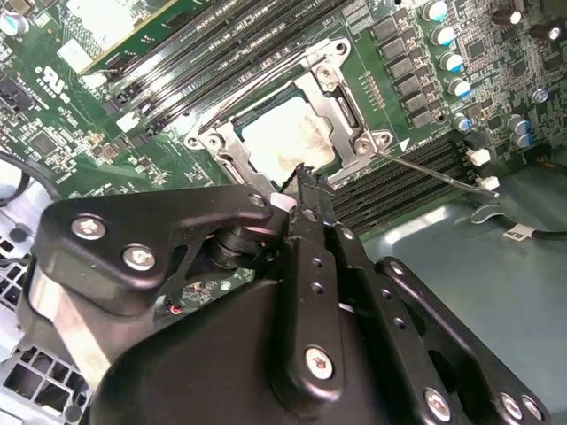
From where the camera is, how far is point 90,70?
0.484 feet

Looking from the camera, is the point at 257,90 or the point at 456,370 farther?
the point at 257,90

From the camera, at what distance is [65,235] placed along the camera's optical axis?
6.5 centimetres

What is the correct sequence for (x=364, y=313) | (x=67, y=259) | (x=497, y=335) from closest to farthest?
(x=67, y=259)
(x=364, y=313)
(x=497, y=335)

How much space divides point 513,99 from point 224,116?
6.18 inches

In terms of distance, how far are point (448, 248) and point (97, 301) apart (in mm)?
194

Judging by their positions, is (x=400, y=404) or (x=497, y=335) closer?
(x=400, y=404)

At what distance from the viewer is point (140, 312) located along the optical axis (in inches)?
2.73

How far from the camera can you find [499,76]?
7.16 inches

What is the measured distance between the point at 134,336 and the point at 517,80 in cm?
21.3

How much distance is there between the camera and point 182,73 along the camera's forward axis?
177 mm

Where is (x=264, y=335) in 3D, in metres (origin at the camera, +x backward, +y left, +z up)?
(-0.071, 0.004, -0.025)

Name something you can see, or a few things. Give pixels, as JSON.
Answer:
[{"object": "thin wire lever", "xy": [434, 173]}]

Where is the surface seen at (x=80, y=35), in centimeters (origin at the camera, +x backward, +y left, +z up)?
(-16.9, 9.8, 8.5)

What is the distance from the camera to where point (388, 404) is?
0.068m

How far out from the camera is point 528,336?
14.9cm

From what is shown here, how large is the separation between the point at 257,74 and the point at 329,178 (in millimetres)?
70

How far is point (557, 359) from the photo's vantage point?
0.453 ft
